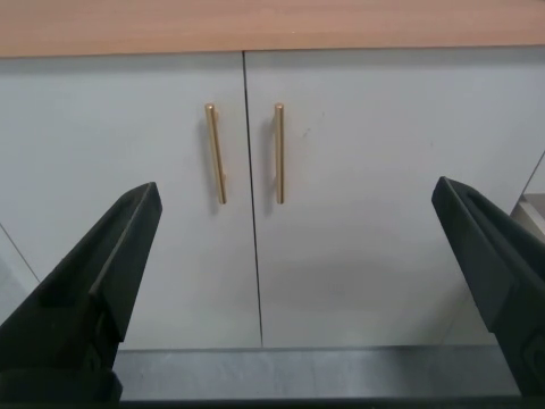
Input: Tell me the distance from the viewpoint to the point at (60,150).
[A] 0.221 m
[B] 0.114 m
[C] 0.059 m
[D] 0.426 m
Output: [D]
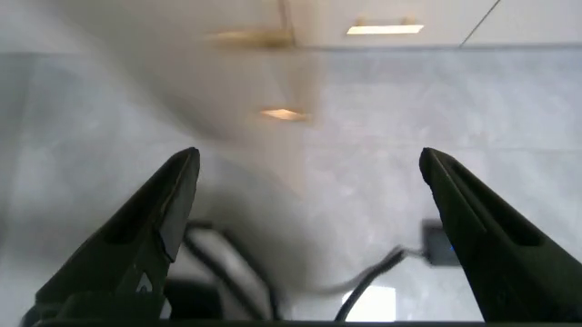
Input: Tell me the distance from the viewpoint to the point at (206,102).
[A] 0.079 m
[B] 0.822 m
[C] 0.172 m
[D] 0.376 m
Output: [B]
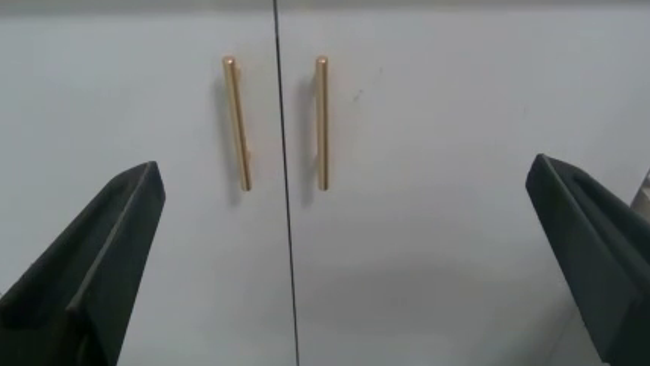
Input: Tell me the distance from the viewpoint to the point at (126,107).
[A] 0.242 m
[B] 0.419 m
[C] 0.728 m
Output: [B]
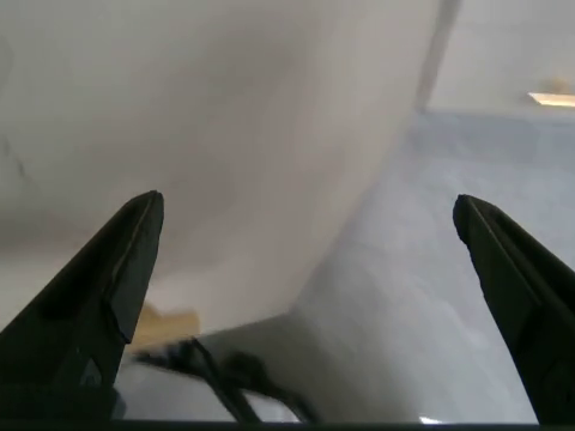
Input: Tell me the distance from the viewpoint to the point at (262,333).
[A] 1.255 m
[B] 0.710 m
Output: [B]
